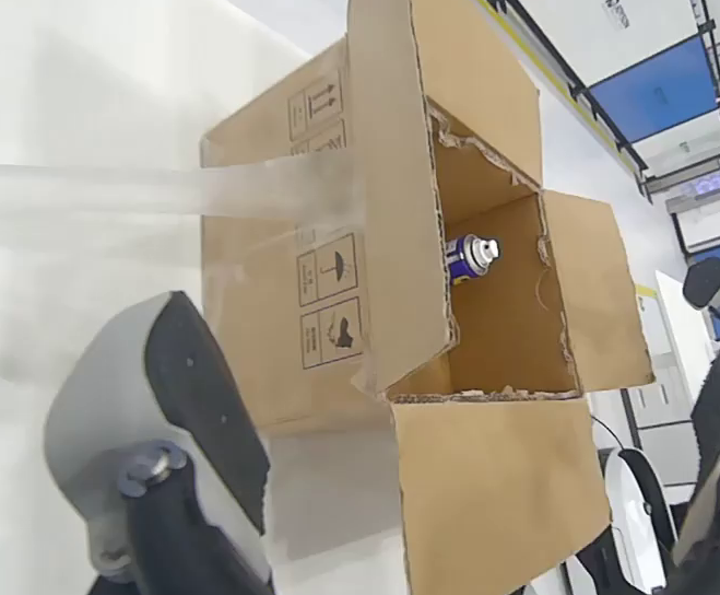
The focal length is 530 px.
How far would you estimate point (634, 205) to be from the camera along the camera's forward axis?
515.2 cm

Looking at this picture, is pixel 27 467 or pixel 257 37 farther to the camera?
pixel 257 37

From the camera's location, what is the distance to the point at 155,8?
17.58 inches

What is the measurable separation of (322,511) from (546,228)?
0.361 meters

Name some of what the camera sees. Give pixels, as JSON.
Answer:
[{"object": "box", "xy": [408, 254]}, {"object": "can", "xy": [472, 254]}]

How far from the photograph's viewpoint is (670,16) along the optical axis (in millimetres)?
3289

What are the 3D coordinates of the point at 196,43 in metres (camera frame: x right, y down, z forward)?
(-0.137, -0.215, 0.469)

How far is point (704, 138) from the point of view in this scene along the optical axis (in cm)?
513.9

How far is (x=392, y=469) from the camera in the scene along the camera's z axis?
50.4 centimetres

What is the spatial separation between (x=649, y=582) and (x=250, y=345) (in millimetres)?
2010

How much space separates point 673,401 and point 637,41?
8.660 feet

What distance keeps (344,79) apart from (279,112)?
61 mm

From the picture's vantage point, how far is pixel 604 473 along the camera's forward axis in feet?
6.037

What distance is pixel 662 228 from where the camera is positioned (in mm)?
6213

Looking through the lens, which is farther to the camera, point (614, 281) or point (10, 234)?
point (614, 281)

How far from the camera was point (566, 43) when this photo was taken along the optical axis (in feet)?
11.496

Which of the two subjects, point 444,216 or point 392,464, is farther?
point 444,216

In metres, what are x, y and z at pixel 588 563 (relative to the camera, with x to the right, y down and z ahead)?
(0.830, 0.989, 1.776)
